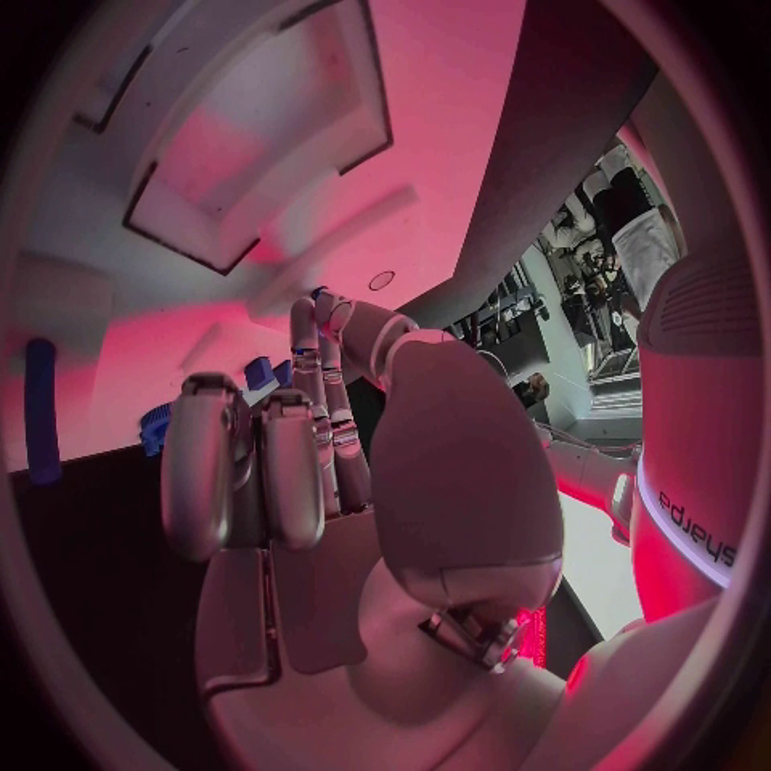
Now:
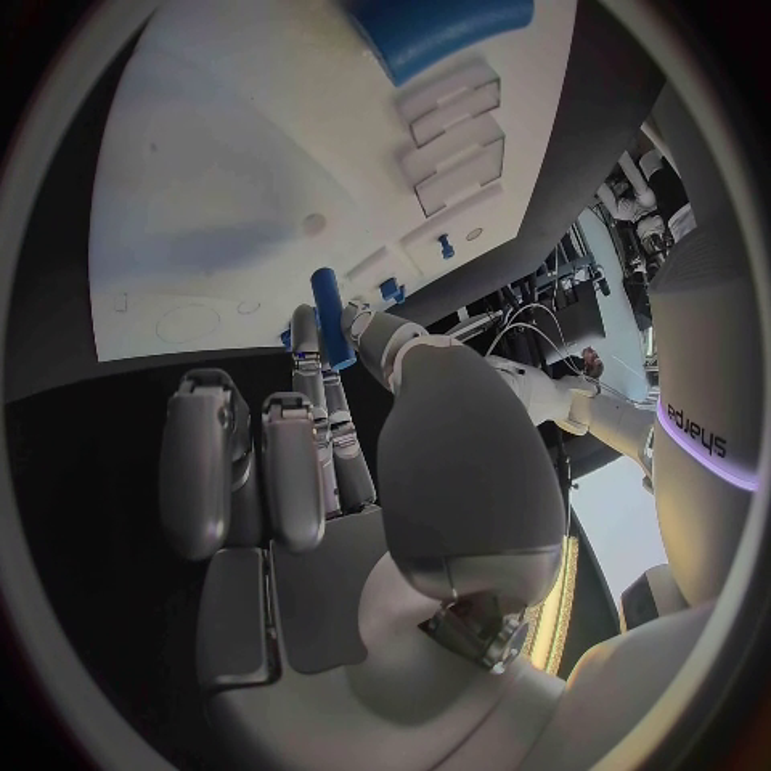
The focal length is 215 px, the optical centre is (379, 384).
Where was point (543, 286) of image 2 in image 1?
[485, 320]
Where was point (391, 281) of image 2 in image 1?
[260, 361]
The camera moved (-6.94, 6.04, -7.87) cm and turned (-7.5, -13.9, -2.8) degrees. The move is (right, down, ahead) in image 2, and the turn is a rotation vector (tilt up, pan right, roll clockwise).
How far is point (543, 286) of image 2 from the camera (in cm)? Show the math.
In image 1: (485, 320)
Lens distortion: too large to triangulate
Depth ≈ 115.4 cm
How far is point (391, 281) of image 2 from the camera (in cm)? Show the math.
In image 1: (260, 361)
Lens distortion: too large to triangulate
Depth ≈ 25.4 cm
